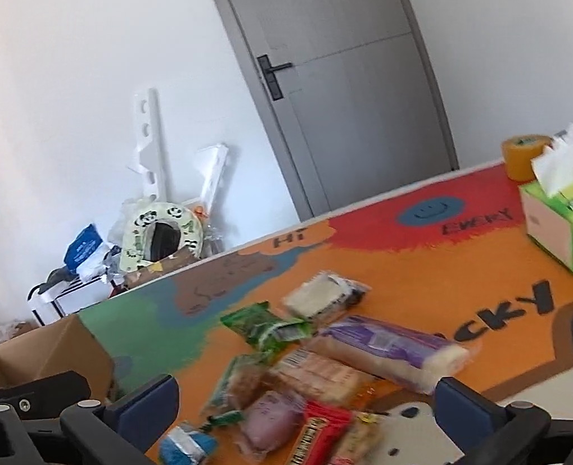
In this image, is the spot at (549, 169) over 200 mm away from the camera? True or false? true
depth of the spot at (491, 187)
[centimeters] 54.3 cm
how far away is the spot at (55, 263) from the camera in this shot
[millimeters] 2176 mm
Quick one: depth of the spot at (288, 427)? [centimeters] 26.0 cm
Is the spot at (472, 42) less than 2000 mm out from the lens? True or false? true
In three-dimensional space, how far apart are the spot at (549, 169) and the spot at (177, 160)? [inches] 72.8 in
